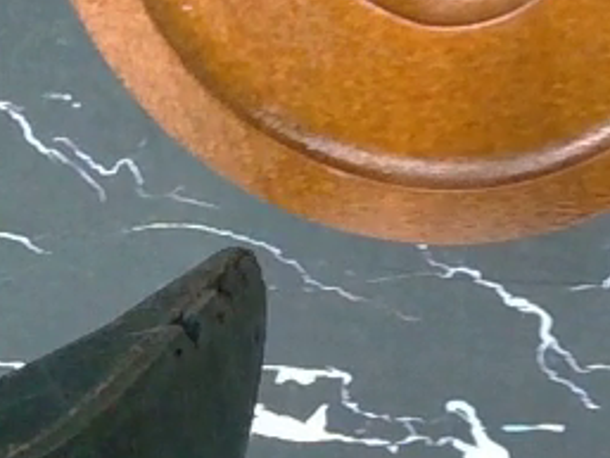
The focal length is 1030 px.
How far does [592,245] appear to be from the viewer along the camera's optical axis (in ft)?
0.587

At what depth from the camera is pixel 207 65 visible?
15.2cm

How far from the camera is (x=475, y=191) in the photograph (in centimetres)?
15.3

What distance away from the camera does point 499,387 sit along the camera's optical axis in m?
0.197

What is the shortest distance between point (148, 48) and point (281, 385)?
8.0 cm

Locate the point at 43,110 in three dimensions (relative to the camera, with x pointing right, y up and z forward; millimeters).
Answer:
(-44, 21, 185)

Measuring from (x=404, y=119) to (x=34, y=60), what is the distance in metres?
0.068

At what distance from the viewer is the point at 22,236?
198mm

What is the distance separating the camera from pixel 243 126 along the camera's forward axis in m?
0.153

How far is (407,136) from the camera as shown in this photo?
152 mm

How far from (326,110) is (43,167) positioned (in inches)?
2.46

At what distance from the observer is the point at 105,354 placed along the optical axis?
0.349 ft

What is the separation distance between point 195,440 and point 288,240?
0.242ft

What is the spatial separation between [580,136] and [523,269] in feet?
0.134

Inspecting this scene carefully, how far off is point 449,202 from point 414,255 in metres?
0.033

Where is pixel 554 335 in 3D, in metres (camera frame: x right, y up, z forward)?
(0.047, -0.020, 0.189)

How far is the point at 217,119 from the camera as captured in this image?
0.503ft

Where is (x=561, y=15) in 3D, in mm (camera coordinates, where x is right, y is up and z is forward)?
(36, 30, 141)
